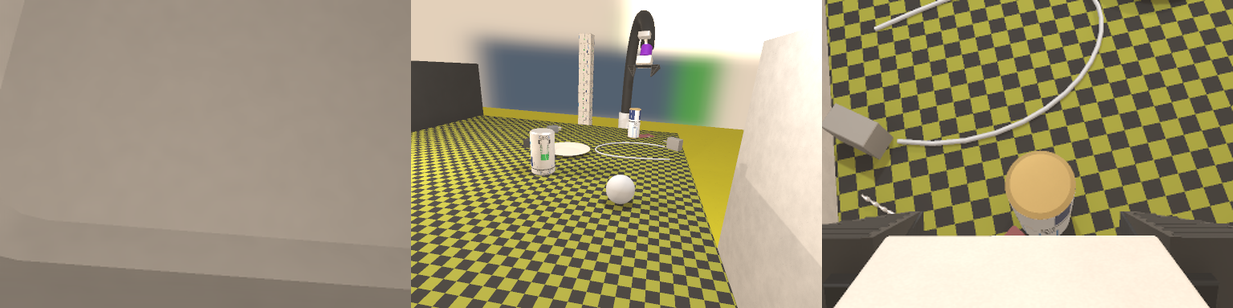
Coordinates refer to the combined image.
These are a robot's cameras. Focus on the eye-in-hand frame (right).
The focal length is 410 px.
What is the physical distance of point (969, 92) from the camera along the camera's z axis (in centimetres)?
48.3

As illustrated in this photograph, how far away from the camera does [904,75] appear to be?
49.5 cm

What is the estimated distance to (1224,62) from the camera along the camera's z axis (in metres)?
0.47

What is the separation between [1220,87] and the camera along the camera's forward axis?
465mm

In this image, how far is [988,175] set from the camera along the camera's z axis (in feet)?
1.47

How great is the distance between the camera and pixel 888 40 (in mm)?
513

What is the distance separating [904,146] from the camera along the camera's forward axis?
46.6 cm
